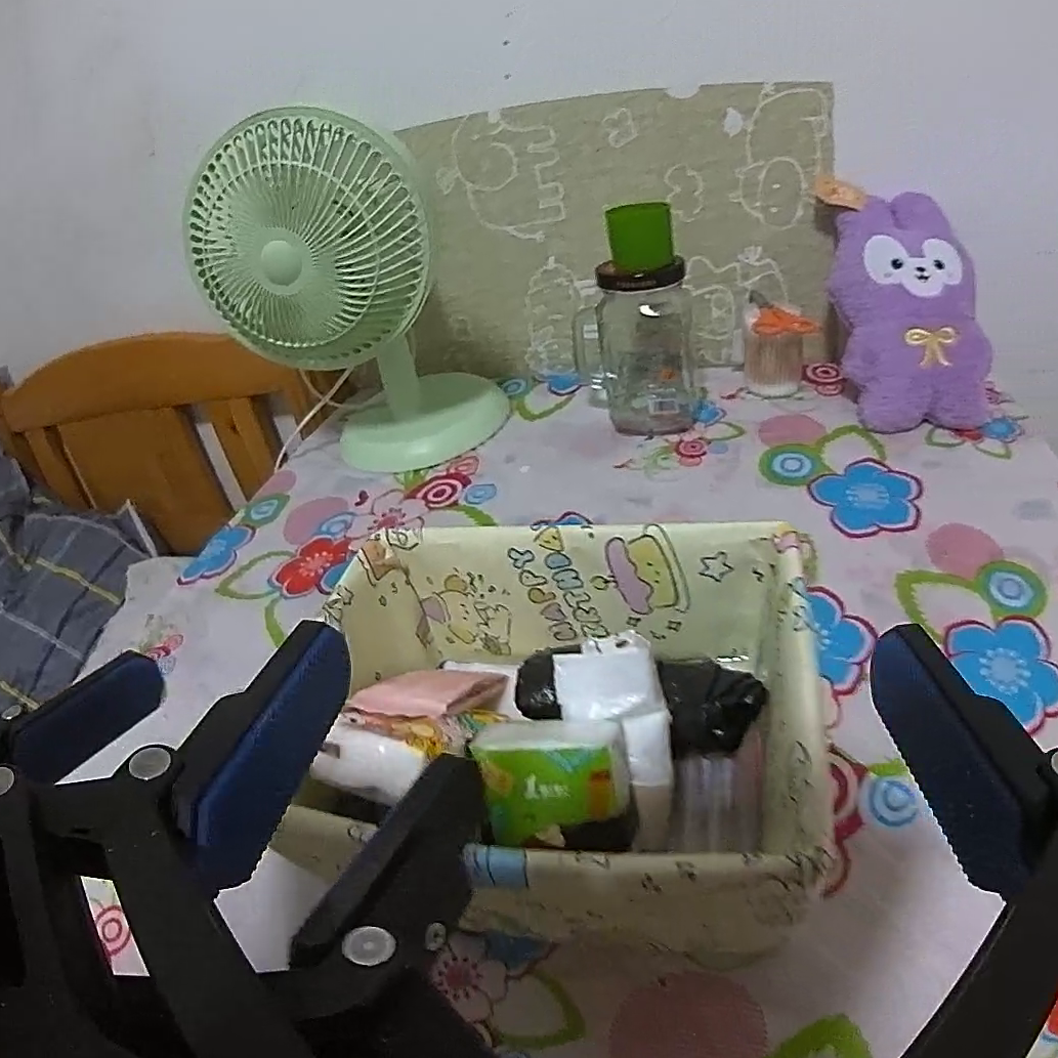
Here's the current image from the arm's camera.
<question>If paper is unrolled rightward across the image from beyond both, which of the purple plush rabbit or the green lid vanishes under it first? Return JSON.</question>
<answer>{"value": "the green lid"}</answer>
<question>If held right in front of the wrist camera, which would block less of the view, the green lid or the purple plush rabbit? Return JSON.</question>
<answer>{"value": "the green lid"}</answer>
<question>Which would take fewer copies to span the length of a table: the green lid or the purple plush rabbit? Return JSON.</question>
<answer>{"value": "the purple plush rabbit"}</answer>
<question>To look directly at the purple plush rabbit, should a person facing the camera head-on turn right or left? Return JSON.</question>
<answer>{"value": "left"}</answer>
